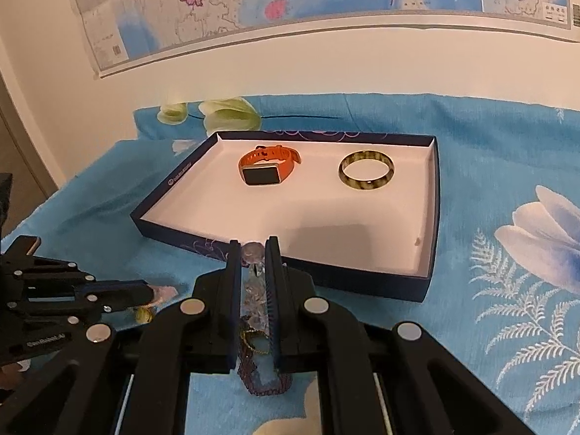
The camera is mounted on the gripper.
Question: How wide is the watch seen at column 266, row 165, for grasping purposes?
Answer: Close to 0.071 meters.

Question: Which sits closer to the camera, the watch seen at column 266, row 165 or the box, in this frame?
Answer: The nearer one is the box.

